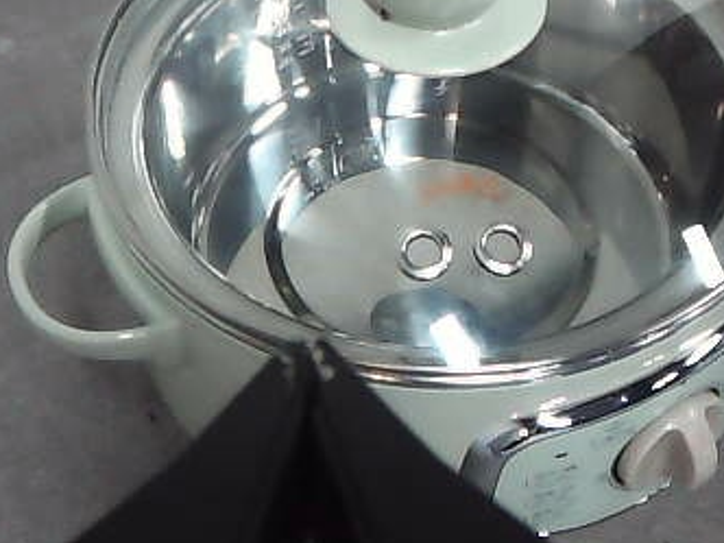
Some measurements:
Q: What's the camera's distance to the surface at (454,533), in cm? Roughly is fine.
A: Its depth is about 9 cm.
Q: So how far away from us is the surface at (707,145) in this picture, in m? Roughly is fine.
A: It's about 0.36 m away.
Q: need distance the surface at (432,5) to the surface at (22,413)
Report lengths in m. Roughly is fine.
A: Approximately 0.25 m.
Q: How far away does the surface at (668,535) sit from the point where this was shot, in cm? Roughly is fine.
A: Roughly 39 cm from the viewpoint.
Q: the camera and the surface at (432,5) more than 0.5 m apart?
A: No
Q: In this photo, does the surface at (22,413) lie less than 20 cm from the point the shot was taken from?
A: No
